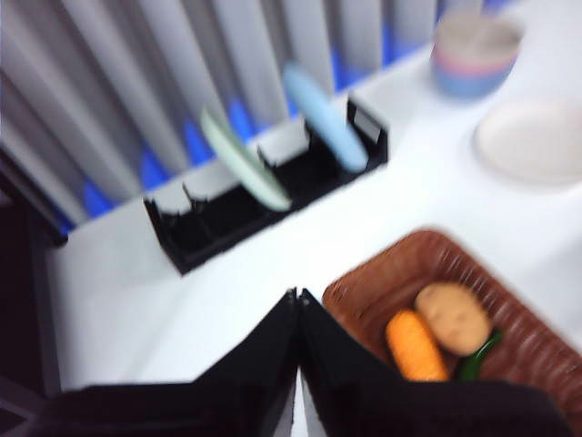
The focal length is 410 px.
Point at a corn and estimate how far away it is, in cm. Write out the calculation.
Location: (414, 346)
Opposite edges: (394, 358), (434, 340)
Span in the image = sqrt((434 - 394)**2 + (358 - 340)**2) = 44 px
True span ~ 5.1 cm
Distance from the camera = focal length * true span / span in the image = 410 * 5.1 / 44 = 47.5 cm
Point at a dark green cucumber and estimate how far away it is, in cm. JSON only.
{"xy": [479, 353], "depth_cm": 47.4}
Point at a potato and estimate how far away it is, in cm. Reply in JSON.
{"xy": [452, 315], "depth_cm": 46.9}
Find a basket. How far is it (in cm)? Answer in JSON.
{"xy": [386, 262], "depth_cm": 54.8}
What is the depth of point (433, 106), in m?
0.81
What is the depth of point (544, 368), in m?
0.46
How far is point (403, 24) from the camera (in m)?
0.88
